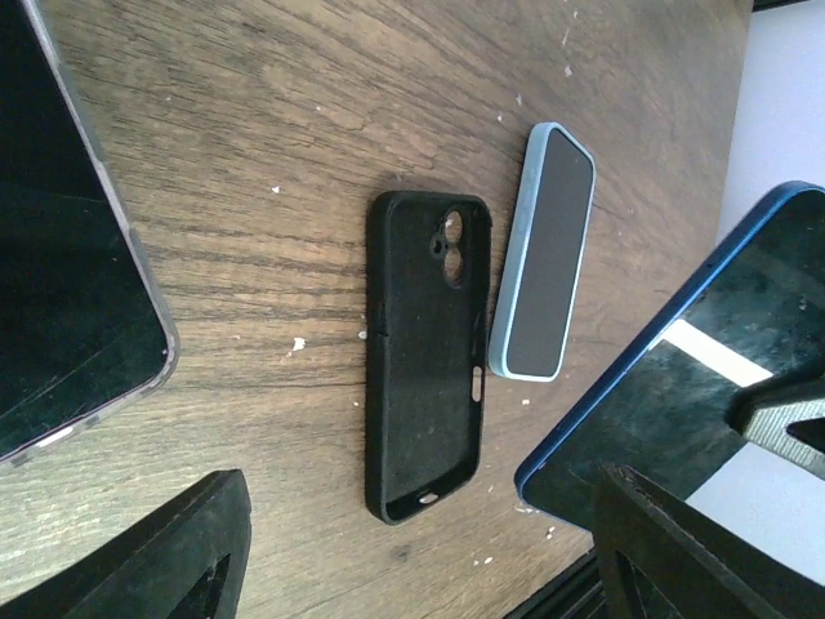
- Would pulling the light-blue case near x=545, y=252 to the left bring it closer to the centre of the photo?
- yes
- On which side should I place a label so it stays clear of the dark blue phone near x=683, y=387, left or right?
- left
- To put the light-blue case near x=545, y=252 dead centre, is aiming the camera a bit more to the left the correct fix?
- no
- If the gripper's lateral error is its position minus the dark blue phone near x=683, y=387's, with leftward positive in the camera view, is that error positive or negative?
- positive
